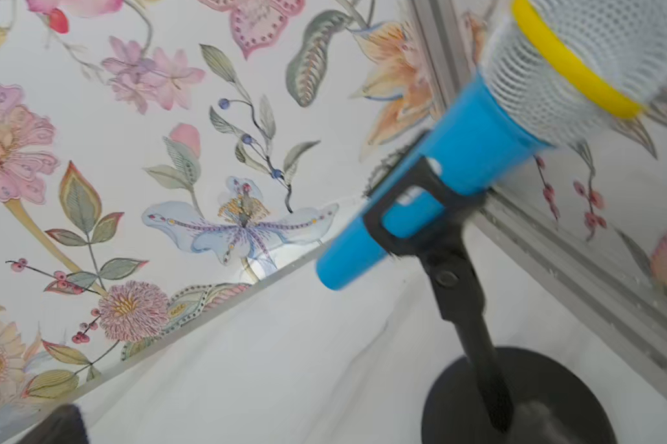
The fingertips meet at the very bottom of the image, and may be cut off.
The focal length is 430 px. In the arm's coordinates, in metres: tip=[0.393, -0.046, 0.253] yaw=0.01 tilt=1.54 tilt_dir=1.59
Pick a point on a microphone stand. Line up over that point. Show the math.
Microphone stand: pixel (517, 439)
Spot straight below the gripper: below the image
Error right in the image: about 0.044 m
Error up in the image: about 0.001 m
Image right, in the arm's axes = (cos(yaw), sin(yaw)) = (cos(0.01), sin(0.01)) = (1.000, 0.010)
Image up, in the arm's axes = (-sin(yaw), cos(yaw)) = (-0.010, 1.000)
Move = error right * image right + error up * image up = 0.044 * (1.000, 0.010) + 0.001 * (-0.010, 1.000) = (0.044, 0.001) m
New position = tip + move = (0.393, -0.046) + (0.044, 0.001) = (0.437, -0.045) m
Length of the move = sqrt(0.044^2 + 0.001^2) = 0.044 m
Lined up to begin with (within 0.02 m)? 0.044 >= 0.02, so no
